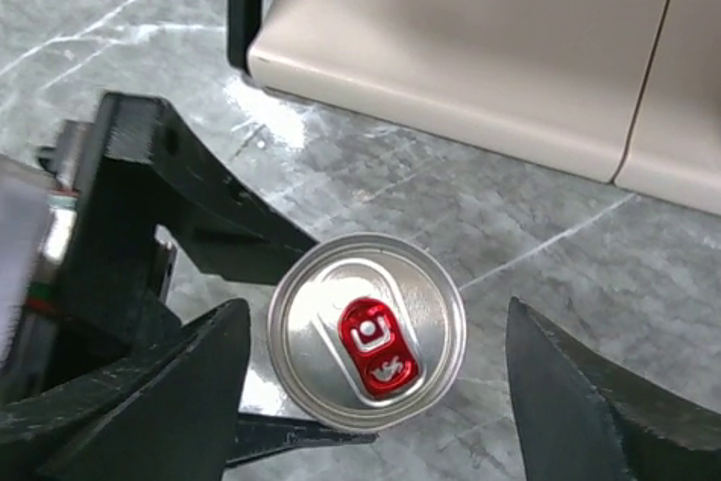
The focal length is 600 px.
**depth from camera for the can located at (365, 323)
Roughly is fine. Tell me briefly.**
The can located at (365, 323) appears at a camera distance of 16 centimetres.

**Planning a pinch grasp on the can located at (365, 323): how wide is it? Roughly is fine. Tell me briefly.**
The can located at (365, 323) is approximately 5 centimetres in width.

